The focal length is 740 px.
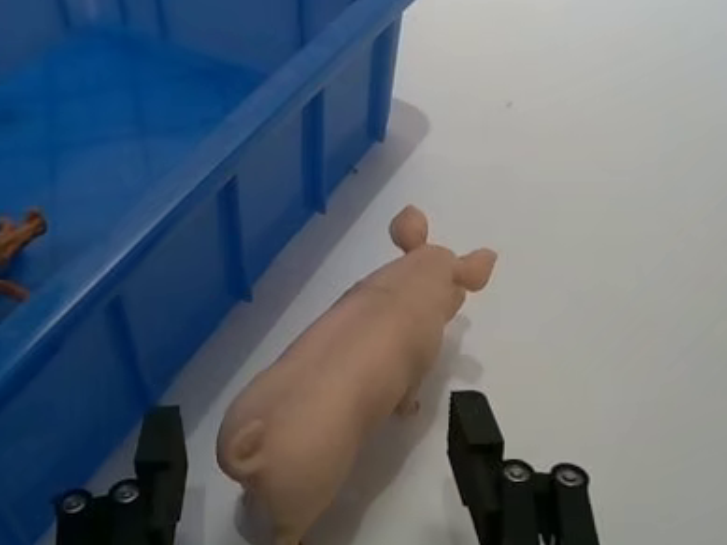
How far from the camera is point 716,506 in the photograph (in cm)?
20.7

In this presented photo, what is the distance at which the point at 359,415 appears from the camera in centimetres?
16.9

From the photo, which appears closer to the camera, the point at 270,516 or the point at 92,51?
the point at 270,516

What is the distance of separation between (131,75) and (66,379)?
7.45 inches

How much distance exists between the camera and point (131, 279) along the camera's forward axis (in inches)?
6.25

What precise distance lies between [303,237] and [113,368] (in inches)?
3.80

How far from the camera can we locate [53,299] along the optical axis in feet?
0.466

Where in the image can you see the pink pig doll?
(348, 363)

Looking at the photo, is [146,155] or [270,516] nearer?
[270,516]

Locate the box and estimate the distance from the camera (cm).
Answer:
(243,228), 21.5 cm

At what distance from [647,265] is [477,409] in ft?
0.409

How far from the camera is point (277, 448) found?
0.156m

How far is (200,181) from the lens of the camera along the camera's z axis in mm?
173

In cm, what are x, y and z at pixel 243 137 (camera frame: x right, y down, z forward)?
(-3.1, -3.5, 18.5)

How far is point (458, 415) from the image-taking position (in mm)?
167

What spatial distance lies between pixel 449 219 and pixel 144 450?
15.1 centimetres

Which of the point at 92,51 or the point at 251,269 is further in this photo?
the point at 92,51

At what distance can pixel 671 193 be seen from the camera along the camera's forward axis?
0.951ft

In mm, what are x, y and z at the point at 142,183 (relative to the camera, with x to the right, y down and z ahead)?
(-83, -33, 269)
